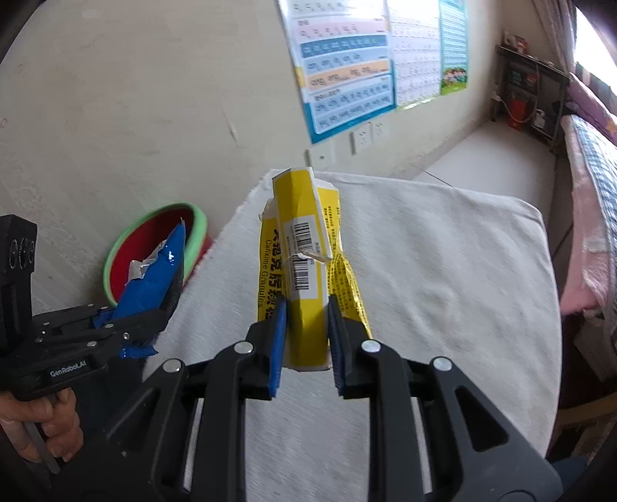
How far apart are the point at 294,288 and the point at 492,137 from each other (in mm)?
1965

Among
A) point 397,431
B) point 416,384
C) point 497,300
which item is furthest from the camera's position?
point 497,300

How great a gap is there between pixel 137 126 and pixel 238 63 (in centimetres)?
24.6

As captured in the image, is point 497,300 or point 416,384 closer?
point 416,384

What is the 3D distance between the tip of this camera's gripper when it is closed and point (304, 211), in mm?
55

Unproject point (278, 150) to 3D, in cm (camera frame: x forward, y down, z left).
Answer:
(57.7, -24.0, 7.5)

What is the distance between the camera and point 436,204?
334 millimetres

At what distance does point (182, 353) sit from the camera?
0.829 ft

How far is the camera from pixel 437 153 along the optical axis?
3.605 feet

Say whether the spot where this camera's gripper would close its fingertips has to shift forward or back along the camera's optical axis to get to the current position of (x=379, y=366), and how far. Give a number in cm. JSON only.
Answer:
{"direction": "back", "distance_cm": 6.1}

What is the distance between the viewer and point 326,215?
0.470ft

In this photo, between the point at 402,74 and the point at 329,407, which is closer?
the point at 329,407

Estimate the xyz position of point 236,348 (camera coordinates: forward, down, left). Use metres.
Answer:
(0.078, 0.039, 0.026)

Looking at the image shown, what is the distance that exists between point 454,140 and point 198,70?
4.701ft

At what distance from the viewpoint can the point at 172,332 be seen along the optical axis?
272 millimetres

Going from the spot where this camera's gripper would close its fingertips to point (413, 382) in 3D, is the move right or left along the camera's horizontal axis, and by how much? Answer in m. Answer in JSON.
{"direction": "right", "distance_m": 0.036}

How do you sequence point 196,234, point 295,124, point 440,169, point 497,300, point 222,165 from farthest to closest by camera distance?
1. point 440,169
2. point 295,124
3. point 222,165
4. point 196,234
5. point 497,300

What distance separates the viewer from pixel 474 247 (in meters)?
0.273

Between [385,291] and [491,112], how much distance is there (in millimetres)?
2279

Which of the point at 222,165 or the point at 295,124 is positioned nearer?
the point at 222,165

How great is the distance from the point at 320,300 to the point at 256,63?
0.523m

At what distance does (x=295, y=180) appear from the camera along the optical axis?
0.142m

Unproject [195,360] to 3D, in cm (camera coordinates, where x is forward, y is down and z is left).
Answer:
(24.6, 14.6, 14.0)

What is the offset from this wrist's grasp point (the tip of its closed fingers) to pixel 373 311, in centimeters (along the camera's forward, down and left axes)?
(12.5, 4.1, -7.3)

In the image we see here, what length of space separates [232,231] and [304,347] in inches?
11.81

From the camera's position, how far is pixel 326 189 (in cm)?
15.1

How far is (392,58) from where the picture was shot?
57.8 cm
